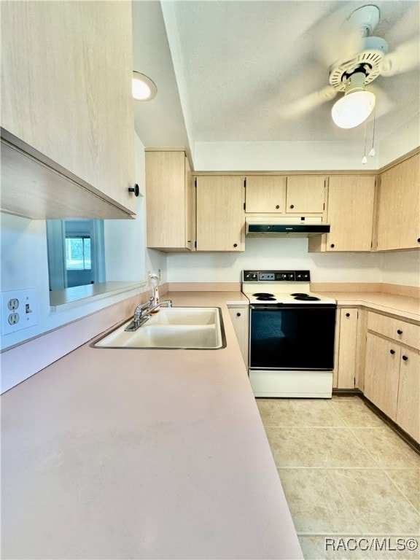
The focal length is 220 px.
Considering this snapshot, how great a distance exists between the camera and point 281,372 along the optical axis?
2010 millimetres

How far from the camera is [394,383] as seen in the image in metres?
1.66

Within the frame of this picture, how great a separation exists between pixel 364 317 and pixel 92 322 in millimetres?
2182

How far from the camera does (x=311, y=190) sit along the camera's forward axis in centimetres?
222

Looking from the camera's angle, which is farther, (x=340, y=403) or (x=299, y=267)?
(x=299, y=267)

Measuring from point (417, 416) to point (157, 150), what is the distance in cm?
271

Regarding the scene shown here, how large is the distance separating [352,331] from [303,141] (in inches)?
76.9

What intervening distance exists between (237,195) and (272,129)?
0.65m

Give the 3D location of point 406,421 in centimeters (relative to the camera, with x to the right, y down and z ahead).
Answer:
(139, 100, 154)

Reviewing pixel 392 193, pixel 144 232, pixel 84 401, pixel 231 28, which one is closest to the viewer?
pixel 84 401

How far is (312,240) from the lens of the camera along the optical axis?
8.04 ft

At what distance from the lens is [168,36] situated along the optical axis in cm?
95

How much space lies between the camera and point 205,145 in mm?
2271

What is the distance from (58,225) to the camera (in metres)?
2.50

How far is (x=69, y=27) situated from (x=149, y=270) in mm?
1559

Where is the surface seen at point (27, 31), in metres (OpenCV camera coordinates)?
(-0.26, -0.35, 0.31)

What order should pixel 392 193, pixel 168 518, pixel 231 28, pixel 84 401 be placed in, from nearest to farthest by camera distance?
pixel 168 518 < pixel 84 401 < pixel 231 28 < pixel 392 193

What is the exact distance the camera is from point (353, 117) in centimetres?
143

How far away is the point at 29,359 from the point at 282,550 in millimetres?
751

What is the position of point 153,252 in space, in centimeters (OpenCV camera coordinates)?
(-52, -25, 201)

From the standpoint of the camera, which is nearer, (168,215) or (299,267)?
(168,215)

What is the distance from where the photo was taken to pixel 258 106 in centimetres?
176
